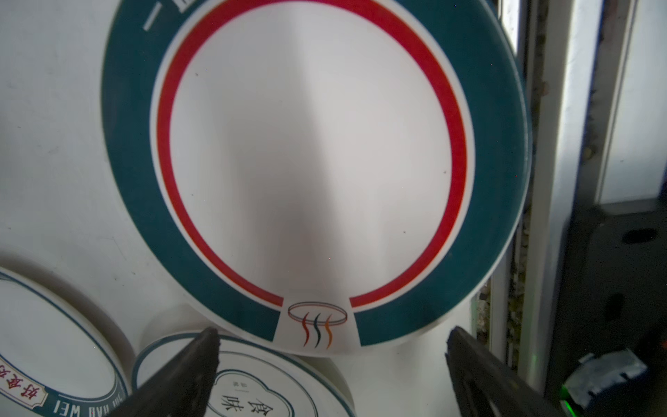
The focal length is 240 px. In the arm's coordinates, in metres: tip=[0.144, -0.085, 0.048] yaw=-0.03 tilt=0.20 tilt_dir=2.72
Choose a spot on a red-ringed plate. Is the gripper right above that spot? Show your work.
Red-ringed plate: at (310, 162)
Going straight down, the gripper lands at: (342, 276)
Error right in the image ≈ -0.016 m
Error up in the image ≈ 0.059 m
Image right, in the arm's axes = (cos(yaw), sin(yaw)) = (cos(-0.03), sin(-0.03)) = (1.000, -0.030)
Image up, in the arm's axes = (-sin(yaw), cos(yaw)) = (0.030, 1.000)
Move = error right * image right + error up * image up = -0.016 * (1.000, -0.030) + 0.059 * (0.030, 1.000) = (-0.014, 0.059) m
Target = tip + move = (0.144, -0.085) + (-0.014, 0.059) = (0.130, -0.026) m
Distance to move = sqrt((-0.014)^2 + 0.059^2) = 0.061 m
Lined up (within 0.02 m)? 0.061 >= 0.02, so no
